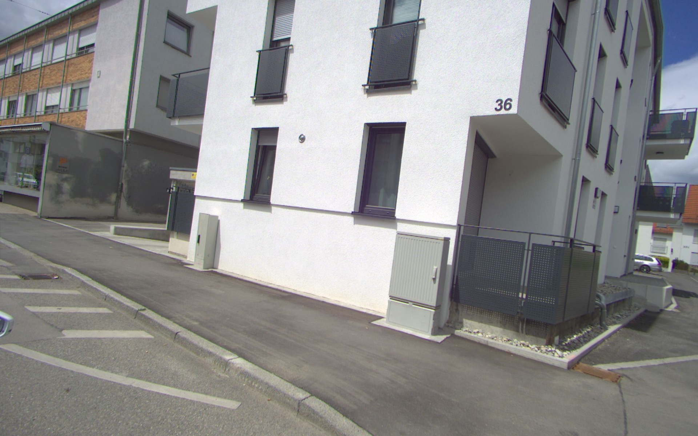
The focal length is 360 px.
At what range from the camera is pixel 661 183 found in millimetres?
14757

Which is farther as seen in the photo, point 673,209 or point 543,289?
point 673,209

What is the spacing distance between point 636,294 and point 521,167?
6.68 metres

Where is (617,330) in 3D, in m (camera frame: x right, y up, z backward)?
(5.20, -1.93, -6.99)

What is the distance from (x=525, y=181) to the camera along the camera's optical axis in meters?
7.32

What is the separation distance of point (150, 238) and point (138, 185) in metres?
4.48

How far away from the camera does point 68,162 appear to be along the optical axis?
44.9 ft

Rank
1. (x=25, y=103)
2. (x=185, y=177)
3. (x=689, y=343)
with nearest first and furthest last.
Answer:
(x=689, y=343) → (x=185, y=177) → (x=25, y=103)

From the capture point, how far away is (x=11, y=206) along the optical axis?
50.2ft

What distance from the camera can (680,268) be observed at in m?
43.2

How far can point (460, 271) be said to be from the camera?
547 centimetres

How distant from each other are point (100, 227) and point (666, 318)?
58.2ft

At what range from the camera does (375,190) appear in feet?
22.1

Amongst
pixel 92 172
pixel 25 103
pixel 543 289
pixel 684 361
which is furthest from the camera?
pixel 25 103

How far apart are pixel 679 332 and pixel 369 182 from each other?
7.55 m

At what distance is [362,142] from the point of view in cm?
645

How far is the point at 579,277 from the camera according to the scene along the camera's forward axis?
17.4ft

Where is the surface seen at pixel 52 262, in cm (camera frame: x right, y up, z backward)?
(-602, -67, -725)

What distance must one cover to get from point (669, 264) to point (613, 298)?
63.1 metres

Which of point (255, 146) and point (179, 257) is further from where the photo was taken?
point (179, 257)

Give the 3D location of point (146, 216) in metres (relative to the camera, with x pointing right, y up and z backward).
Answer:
(-9.33, 0.50, -16.42)

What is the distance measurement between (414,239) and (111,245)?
8853 millimetres

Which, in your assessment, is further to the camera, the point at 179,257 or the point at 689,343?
the point at 179,257
